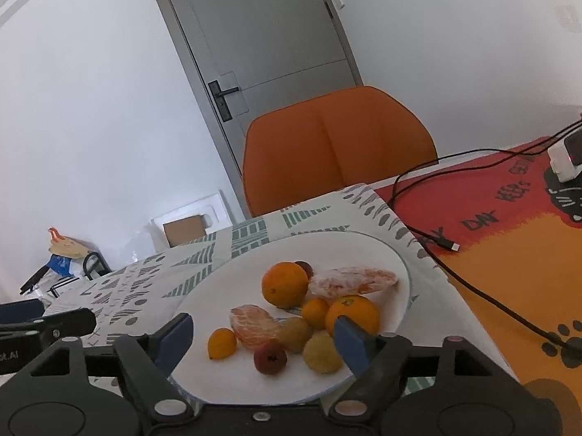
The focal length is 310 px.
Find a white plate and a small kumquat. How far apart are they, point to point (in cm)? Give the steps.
White plate: pixel (211, 286), depth ≈ 30.7 cm
Small kumquat: pixel (222, 343), depth ≈ 24.3 cm
Gap in the image plane ≈ 4.3 cm
Depth gap = 30.7 − 24.3 = 6.4 cm
Total distance = √(gap in the image plane² + depth gap²) = √(4.3² + 6.4²) = 7.7 cm
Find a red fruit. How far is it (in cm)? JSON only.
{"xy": [271, 357], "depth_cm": 21.1}
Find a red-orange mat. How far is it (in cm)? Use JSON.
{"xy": [499, 228], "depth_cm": 26.1}
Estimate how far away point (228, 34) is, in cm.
134.6
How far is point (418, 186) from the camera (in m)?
0.42
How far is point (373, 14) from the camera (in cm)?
95.2
